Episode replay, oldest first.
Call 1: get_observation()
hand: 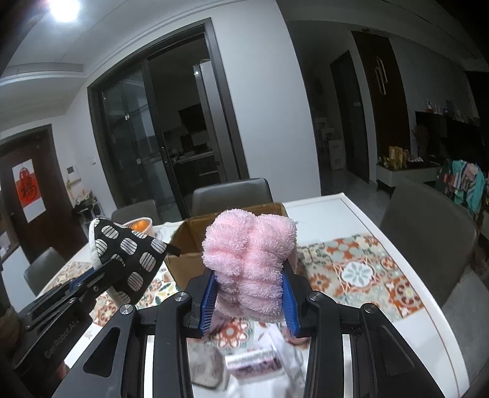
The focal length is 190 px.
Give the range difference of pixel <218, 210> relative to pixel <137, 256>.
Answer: Roughly 685 millimeters.
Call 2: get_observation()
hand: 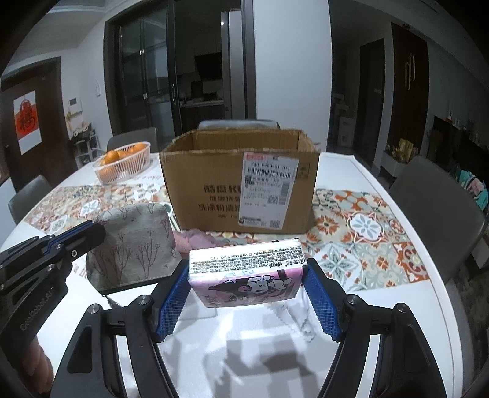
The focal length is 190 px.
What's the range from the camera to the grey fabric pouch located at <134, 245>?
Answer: Roughly 138 millimeters.
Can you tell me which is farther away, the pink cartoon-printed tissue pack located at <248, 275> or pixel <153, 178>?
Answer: Pixel <153, 178>.
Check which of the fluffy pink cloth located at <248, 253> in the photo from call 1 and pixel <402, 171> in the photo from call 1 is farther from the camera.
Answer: Pixel <402, 171> in the photo from call 1.
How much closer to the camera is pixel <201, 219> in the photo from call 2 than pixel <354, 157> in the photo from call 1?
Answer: 2532 millimeters.
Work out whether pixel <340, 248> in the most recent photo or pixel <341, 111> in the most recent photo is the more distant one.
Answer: Pixel <341, 111> in the most recent photo.
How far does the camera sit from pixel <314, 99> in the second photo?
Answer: Roughly 1201 millimeters.
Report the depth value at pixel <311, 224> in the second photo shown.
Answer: Roughly 343 millimeters.
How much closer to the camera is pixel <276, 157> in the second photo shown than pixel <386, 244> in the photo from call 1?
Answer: 147 millimeters.
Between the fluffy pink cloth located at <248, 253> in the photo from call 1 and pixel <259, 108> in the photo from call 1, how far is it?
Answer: Roughly 1461 millimeters.
